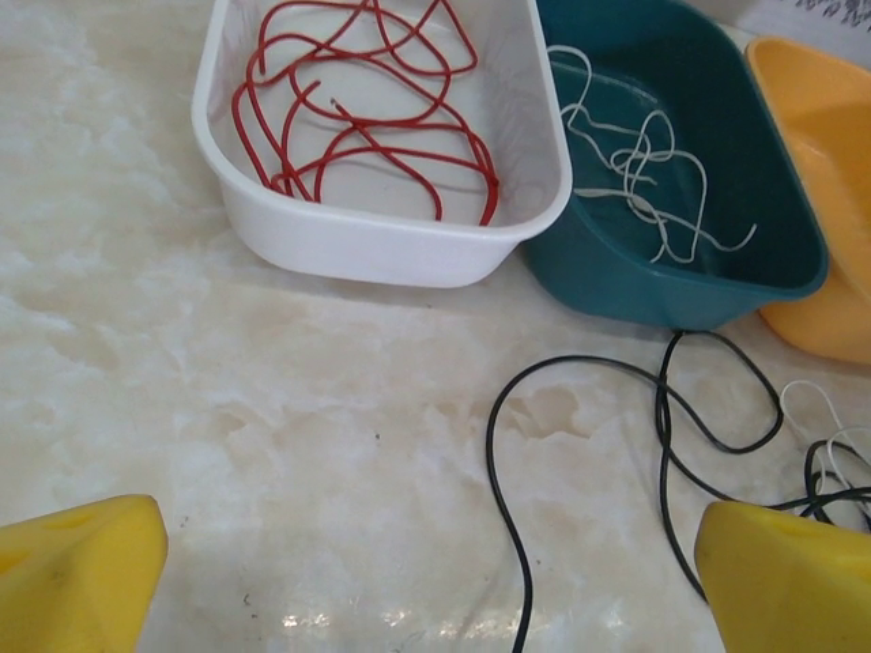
Input: How far is the teal bin at pixel [658, 55] in front of your fingers, counting only the gripper's forward direction, in cm? Round it.
Output: 37 centimetres
Input: Is the teal bin at pixel [658, 55] higher or lower than the gripper's aim point in the wrist camera, and by what distance, in cm? Round it.
Output: up: 8 centimetres
Input: Does reaching the teal bin at pixel [658, 55] mean moving the hand left or right?
Output: right
